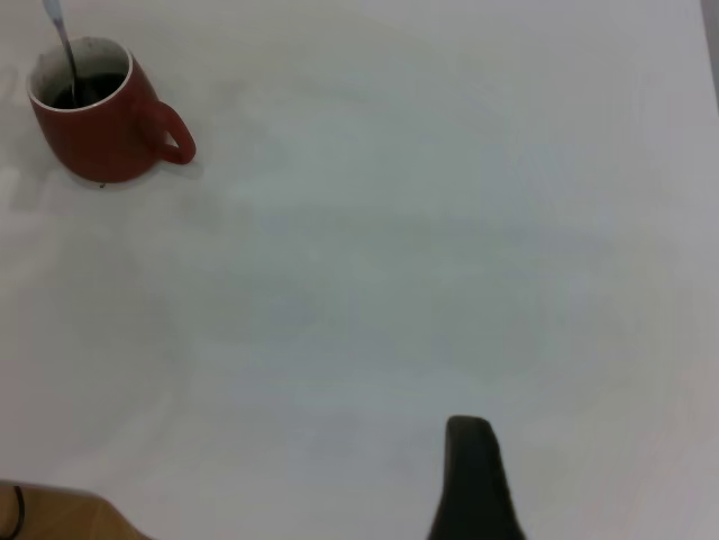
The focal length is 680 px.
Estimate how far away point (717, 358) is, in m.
0.49
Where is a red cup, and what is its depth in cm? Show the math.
Pixel: (102, 129)
Edges: (49, 144), (153, 88)
Size in pixels = √((153 − 49)² + (144 − 88)²) = 118 px
True size ≈ 9.4 cm
Depth = focal length × true size ÷ size in pixels = 680 × 9.4 ÷ 118 = 54.2 cm
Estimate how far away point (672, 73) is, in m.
0.62
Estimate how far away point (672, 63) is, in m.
0.63
